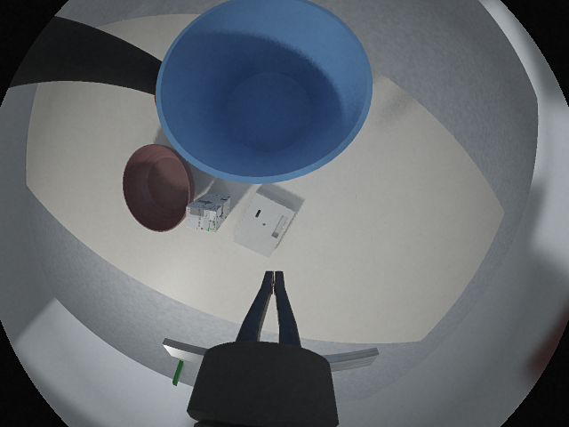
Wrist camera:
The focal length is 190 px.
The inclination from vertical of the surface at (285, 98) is 90 degrees.
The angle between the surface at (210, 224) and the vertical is 89 degrees.
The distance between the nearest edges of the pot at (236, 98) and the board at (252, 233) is 52 mm.
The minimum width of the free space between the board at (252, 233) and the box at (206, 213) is 23 mm.
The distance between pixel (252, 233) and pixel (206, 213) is 93 mm.
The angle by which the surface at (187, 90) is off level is 83 degrees.
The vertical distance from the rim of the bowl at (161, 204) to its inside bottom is 46 mm.
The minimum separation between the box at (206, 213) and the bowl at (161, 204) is 5 mm.
